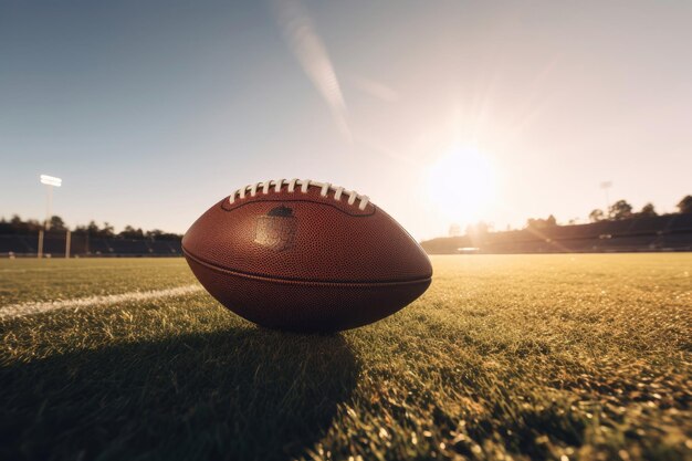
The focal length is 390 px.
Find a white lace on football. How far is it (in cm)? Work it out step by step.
Pixel: (303, 190)
Endpoints: (231, 194), (369, 199)
Size in pixels = sqrt((369 - 231)^2 + (199 - 194)^2) = 138 px
Real size ≈ 15.8 cm
Depth = focal length * real size / size in pixels = 390 * 15.8 / 138 = 44.7 cm
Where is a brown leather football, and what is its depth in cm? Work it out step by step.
Pixel: (306, 257)
Endpoints: (182, 241), (430, 274)
Size in pixels = sqrt((430 - 182)^2 + (274 - 241)^2) = 250 px
Real size ≈ 26.8 cm
Depth = focal length * real size / size in pixels = 390 * 26.8 / 250 = 41.8 cm
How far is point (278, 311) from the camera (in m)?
0.41
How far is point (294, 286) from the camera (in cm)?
39.6
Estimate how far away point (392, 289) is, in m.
0.42
